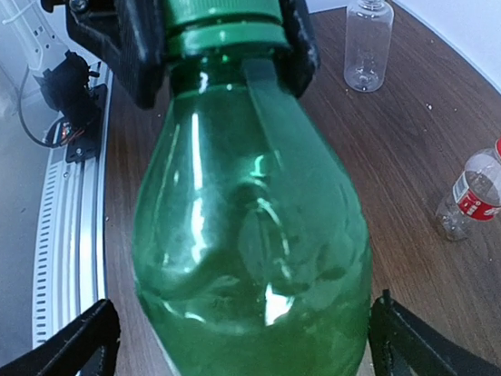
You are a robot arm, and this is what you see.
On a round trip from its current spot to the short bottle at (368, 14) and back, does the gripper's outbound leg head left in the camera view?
No
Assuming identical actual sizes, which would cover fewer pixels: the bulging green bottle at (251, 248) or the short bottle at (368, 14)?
The short bottle
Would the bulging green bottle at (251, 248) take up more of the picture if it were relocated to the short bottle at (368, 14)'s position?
No
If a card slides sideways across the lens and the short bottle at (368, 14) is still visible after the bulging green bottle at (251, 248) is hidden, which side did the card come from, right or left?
Left
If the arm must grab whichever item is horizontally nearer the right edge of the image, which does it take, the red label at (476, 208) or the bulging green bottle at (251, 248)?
The red label
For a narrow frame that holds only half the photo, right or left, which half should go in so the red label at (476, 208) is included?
Right
